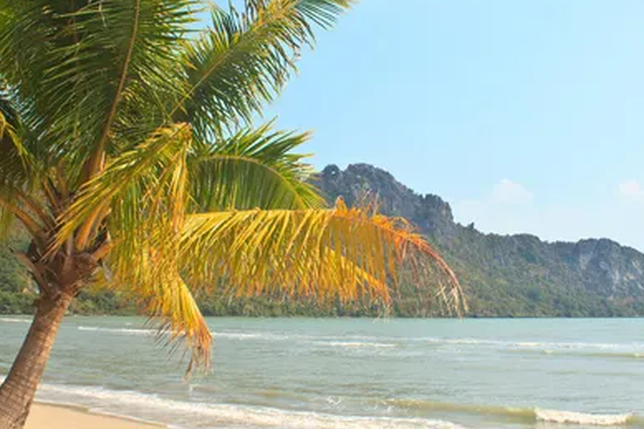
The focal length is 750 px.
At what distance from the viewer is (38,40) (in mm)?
5501

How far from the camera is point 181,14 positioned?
525cm

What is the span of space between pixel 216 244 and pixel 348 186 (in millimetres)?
69334

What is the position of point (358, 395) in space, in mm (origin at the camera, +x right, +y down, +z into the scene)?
(949, 4671, 19562)

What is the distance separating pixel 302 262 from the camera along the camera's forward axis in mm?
4894

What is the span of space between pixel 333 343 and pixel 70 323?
31.2m

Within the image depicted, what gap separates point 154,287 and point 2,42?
2.07 meters

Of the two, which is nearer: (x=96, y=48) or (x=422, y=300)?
(x=422, y=300)

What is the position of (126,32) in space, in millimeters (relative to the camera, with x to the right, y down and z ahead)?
(-1319, -1232, 5142)

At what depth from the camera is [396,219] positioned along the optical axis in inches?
170

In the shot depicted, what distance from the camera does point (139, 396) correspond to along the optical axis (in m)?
17.9

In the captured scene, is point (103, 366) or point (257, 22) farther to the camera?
point (103, 366)

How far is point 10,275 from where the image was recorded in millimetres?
78155

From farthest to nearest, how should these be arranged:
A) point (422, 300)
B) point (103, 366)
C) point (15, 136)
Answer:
point (103, 366), point (15, 136), point (422, 300)

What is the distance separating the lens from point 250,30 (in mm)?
5955

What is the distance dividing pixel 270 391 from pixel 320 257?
15.6 metres

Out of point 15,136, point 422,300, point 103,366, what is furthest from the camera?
point 103,366

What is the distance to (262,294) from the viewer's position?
5.76 metres

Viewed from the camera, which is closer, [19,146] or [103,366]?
[19,146]

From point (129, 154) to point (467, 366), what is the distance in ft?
86.8

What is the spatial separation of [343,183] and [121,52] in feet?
214

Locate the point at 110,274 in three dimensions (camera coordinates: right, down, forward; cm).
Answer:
(-163, 46, 591)

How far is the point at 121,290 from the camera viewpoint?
20.9 feet
